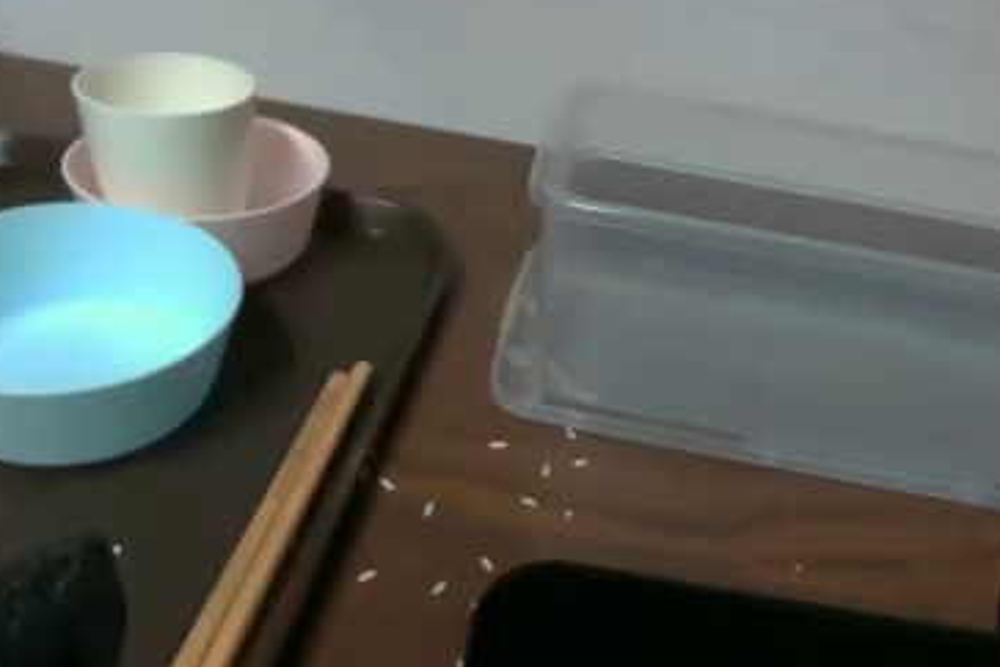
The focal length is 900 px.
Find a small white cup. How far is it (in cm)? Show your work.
Position in the image: (141, 128)
Opposite edges: (86, 133), (246, 133)
Size in pixels = 246 - 86 = 160 px
True size ≈ 6.4 cm
Depth = focal length · true size / size in pixels = 900 · 6.4 / 160 = 36.0 cm
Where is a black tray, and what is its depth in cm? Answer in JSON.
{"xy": [348, 307], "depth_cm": 41.9}
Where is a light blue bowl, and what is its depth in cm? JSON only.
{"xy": [53, 312], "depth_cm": 35.9}
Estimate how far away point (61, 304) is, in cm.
36.1
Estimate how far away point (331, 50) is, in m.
0.61
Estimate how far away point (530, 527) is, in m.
0.32
